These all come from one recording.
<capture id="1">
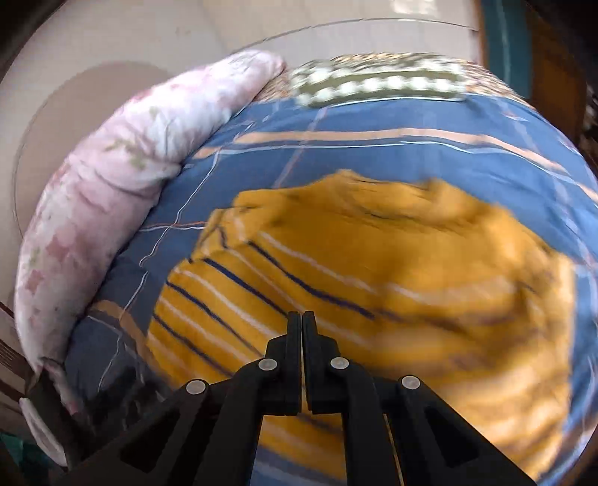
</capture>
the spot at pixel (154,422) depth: 47 mm.
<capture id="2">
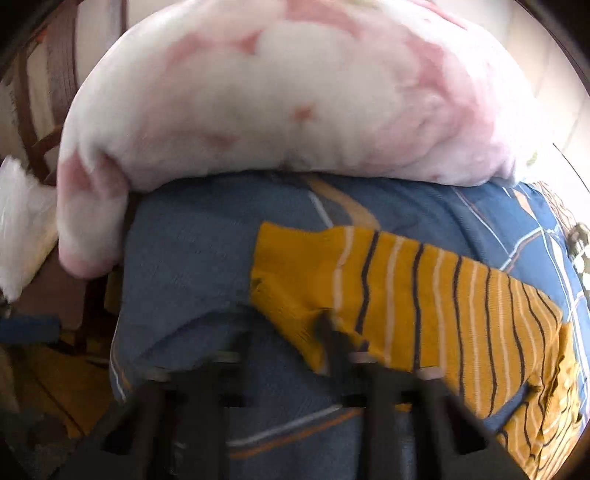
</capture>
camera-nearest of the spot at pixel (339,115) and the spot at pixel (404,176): The spot at pixel (339,115).
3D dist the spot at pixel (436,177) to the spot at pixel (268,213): 177 mm.
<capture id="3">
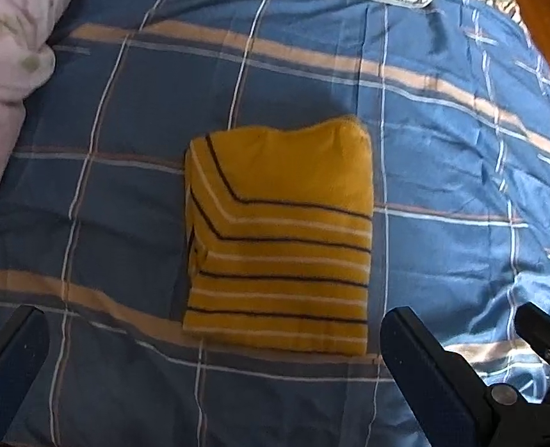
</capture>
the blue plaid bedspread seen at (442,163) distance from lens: 570 mm.
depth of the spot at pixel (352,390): 452 mm.
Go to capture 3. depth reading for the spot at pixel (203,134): 522 mm.
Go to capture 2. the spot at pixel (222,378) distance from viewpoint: 67 mm.
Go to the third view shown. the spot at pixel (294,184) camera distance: 465 mm.
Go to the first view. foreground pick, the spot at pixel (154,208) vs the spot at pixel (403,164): The spot at pixel (403,164).
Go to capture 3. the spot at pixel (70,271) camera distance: 434 mm.
